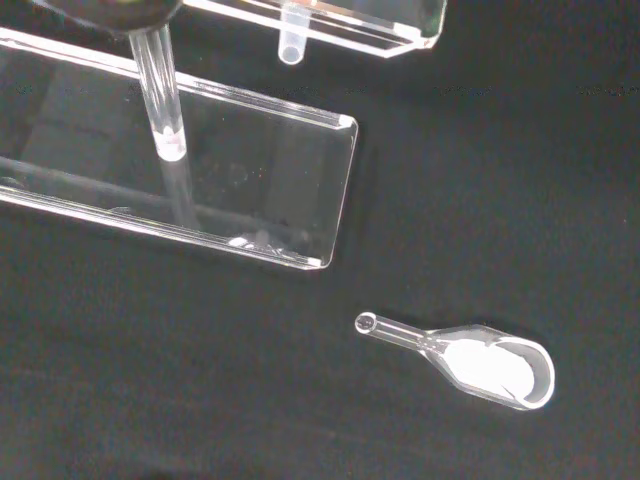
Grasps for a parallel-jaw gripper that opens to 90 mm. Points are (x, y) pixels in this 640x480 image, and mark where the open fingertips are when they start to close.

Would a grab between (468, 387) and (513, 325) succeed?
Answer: Yes

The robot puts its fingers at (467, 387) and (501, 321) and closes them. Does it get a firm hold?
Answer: Yes

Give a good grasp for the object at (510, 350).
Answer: [[483, 305], [506, 430]]

